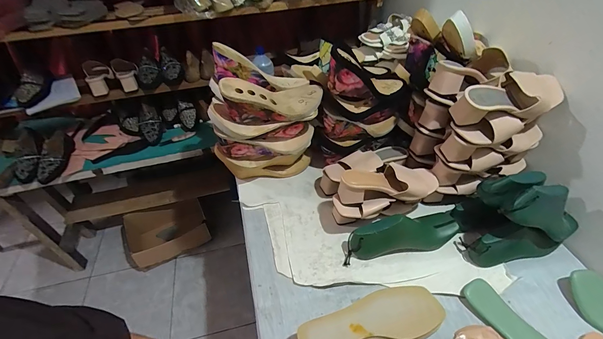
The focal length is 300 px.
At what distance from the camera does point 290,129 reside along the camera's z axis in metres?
0.707

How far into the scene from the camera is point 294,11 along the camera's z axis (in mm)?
1050

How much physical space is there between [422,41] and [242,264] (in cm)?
129.0

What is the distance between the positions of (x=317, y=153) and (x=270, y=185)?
0.175 metres

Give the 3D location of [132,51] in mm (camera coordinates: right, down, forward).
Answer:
(-679, -474, 1193)

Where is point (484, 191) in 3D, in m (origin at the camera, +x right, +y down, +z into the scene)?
(0.356, 0.042, 0.578)

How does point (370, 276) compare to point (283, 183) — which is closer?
point (370, 276)

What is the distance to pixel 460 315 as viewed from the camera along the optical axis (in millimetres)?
559

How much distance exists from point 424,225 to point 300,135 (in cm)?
36.3

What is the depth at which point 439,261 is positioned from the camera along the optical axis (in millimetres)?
634

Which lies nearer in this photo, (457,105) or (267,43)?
(457,105)

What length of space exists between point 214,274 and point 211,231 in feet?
0.685

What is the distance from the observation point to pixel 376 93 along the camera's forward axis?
700 mm

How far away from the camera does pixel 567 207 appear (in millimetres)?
631

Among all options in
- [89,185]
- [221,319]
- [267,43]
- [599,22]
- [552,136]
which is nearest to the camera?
[599,22]

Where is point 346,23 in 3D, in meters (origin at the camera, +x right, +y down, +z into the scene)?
(0.181, -0.585, 1.190)

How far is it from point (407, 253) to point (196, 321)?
1.045 metres

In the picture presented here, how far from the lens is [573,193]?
0.618 meters

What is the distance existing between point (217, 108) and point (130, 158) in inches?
27.24

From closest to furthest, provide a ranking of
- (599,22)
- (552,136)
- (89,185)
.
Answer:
(599,22) < (552,136) < (89,185)

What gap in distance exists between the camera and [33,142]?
1.055m

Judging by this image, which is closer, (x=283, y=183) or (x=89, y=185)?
(x=283, y=183)

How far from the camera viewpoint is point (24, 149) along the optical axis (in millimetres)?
1013
